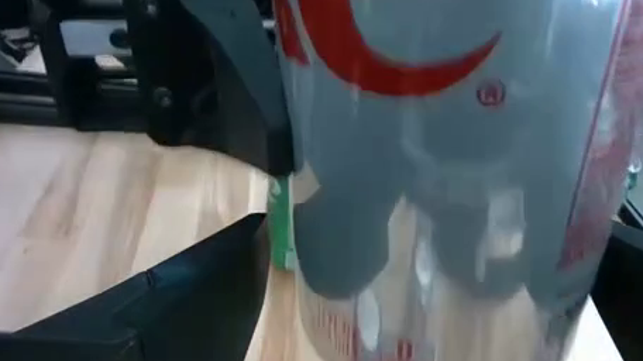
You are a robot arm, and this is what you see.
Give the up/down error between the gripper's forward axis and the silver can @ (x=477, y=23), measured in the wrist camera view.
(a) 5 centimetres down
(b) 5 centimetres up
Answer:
(b) 5 centimetres up
